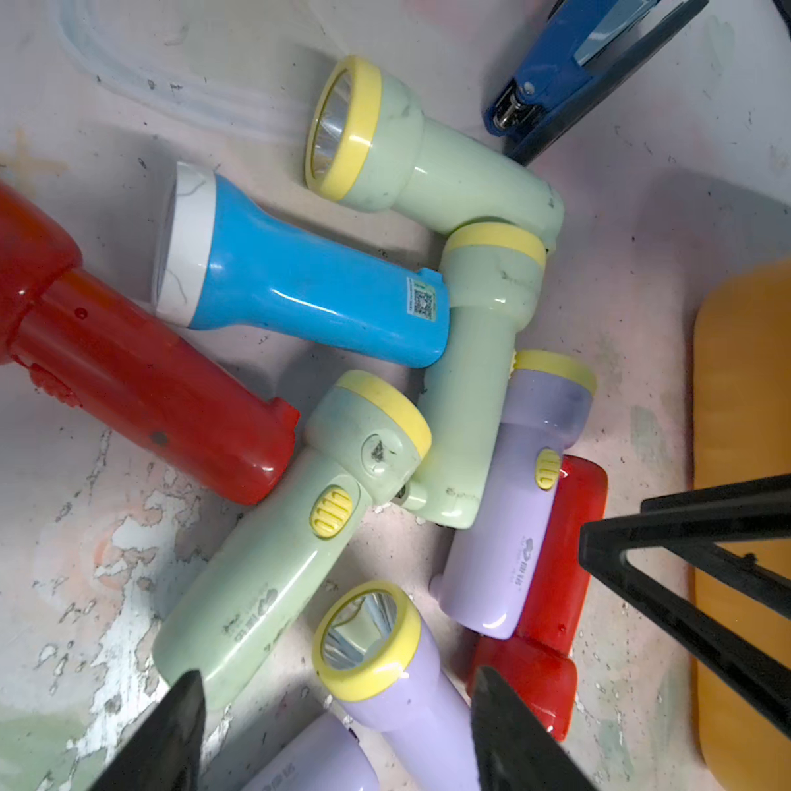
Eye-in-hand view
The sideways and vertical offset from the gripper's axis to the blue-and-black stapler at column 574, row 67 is 0.119 m right and 0.136 m up.
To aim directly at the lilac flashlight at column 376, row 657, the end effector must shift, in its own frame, down.
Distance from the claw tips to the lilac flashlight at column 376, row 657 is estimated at 0.072 m.
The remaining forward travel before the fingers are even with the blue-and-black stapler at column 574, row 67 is 0.210 m.
